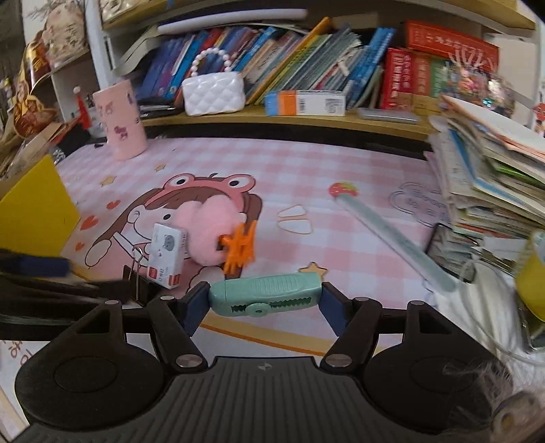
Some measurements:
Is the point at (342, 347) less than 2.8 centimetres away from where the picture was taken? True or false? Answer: False.
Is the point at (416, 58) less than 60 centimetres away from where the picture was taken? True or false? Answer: True.
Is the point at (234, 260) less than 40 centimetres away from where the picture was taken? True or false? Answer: True.
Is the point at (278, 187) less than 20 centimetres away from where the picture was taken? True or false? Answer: False.
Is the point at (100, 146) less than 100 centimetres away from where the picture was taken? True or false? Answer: True.
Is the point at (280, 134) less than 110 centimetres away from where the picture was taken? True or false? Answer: True.
